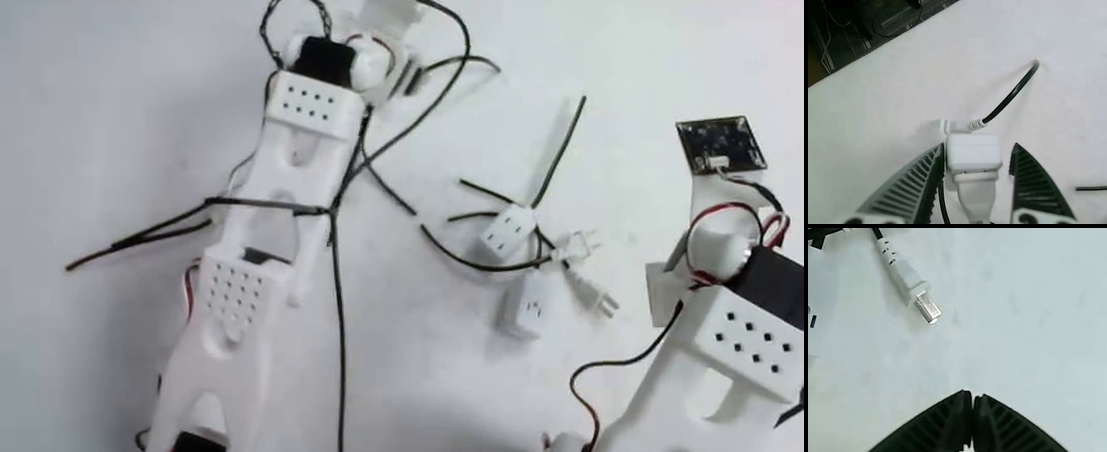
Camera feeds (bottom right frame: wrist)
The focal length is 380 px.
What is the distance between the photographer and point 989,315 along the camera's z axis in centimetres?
22.9

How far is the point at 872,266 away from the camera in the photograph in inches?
8.67

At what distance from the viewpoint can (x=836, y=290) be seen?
20.6 centimetres

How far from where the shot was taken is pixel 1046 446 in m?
0.100

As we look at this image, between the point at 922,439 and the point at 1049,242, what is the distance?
0.161m

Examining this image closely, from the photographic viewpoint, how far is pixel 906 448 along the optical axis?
10.2 centimetres

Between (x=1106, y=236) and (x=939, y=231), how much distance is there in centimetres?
10.1

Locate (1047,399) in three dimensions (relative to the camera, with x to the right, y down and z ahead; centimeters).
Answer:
(5.8, 3.9, 23.9)

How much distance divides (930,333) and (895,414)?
54 millimetres

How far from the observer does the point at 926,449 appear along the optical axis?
0.335ft

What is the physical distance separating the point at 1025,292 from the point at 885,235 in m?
0.086

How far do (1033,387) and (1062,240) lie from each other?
9.2 cm

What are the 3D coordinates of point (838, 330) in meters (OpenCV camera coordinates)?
(-0.067, -0.005, 0.224)

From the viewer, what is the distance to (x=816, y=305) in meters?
0.202

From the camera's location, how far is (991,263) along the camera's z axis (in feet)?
0.737

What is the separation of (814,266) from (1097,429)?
0.642 feet

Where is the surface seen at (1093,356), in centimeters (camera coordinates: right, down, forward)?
(8.8, 1.1, 23.7)

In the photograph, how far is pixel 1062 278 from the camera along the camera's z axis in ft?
0.751
